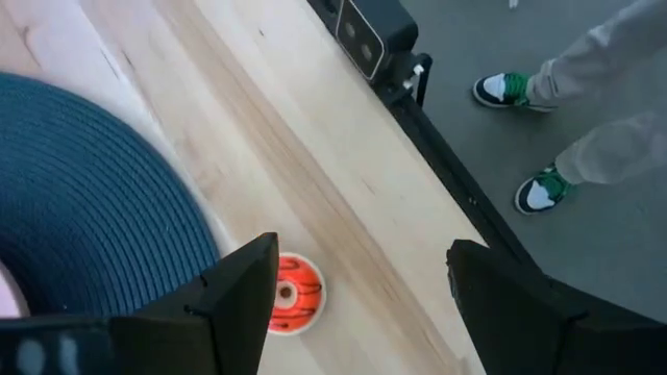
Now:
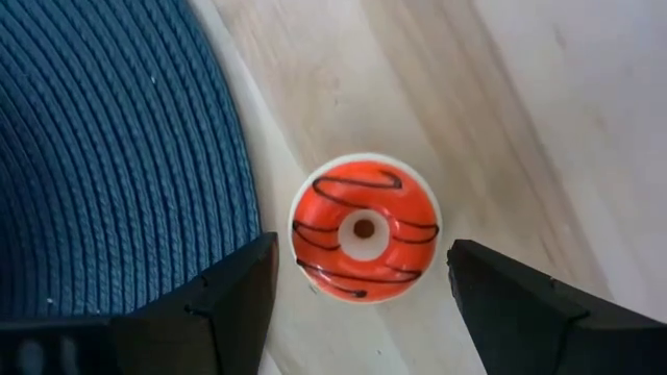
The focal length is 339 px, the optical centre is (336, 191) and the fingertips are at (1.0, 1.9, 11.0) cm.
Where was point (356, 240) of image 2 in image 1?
[282, 298]
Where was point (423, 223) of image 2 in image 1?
[312, 283]
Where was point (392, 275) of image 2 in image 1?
[300, 312]
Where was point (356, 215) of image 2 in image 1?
[280, 285]
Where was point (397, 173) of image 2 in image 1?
[296, 260]
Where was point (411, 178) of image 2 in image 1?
[303, 262]
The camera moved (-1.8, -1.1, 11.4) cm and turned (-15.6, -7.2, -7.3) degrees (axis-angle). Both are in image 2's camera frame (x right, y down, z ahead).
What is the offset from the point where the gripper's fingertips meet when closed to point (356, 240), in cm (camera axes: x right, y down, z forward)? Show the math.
Same point in image 1: (282, 298)
Lens distortion: small
With the camera's turn undone = (282, 298) rotated by (15.6, 7.2, 7.3) degrees = (320, 197)
Shift in y = 197 - 240 = -43 px
Pixels from centre = 197 - 191 = 6 px
Depth = (focal length · move down - pixels from centre · move ahead) / shift = (339 · (-1.1) - 6 · 11.4) / (-43) = (-372.9 - 68.4) / (-43) = -441.3 / (-43) = 10.3 cm
Right of the camera = (x - centre x) · depth / focal length = (356 - 336) · 10.3 / 339 = 0.6 cm
Down from the camera = (y - centre y) · depth / focal length = (240 - 191) · 10.3 / 339 = 1.5 cm
From the fingertips = (right, down, depth) - fingertips = (0.6, 1.5, 10.3) - (1.0, 1.9, 11.0) = (-0.4, -0.4, -0.7) cm
Between the fingers? yes
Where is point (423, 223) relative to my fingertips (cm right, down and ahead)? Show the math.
Same point in image 1: (312, 283)
Lens distortion: small
With the camera's turn undone = (312, 283) rotated by (15.6, 7.2, 7.3) degrees = (350, 188)
Shift in x = 350 - 423 = -73 px
Pixels from centre = 350 - 336 = 14 px
Depth = (focal length · move right - pixels from centre · move ahead) / shift = (339 · (-1.8) - 14 · 11.4) / (-73) = (-610.2 - 159.6) / (-73) = -769.8 / (-73) = 10.5 cm
Right of the camera = (x - centre x) · depth / focal length = (423 - 336) · 10.5 / 339 = 2.7 cm
Down from the camera = (y - centre y) · depth / focal length = (223 - 191) · 10.5 / 339 = 1.0 cm
From the fingertips = (right, down, depth) - fingertips = (2.7, 1.0, 10.5) - (1.0, 1.9, 11.0) = (1.7, -0.9, -0.5) cm
Between the fingers? yes
